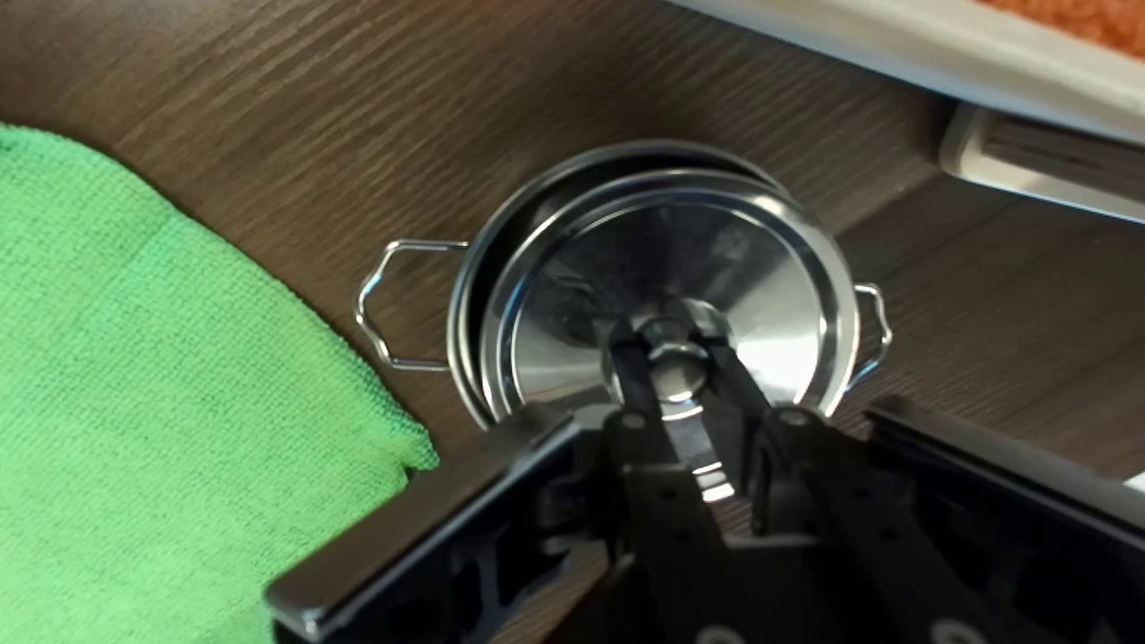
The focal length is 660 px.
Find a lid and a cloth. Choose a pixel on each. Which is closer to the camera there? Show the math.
Lid: pixel (690, 235), depth: about 16.6 cm
Cloth: pixel (208, 436), depth: about 20.4 cm
Compare the depths: 16.6 < 20.4
Answer: lid
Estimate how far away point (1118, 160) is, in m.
0.145
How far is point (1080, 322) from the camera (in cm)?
21.2
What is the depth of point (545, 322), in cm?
17.3
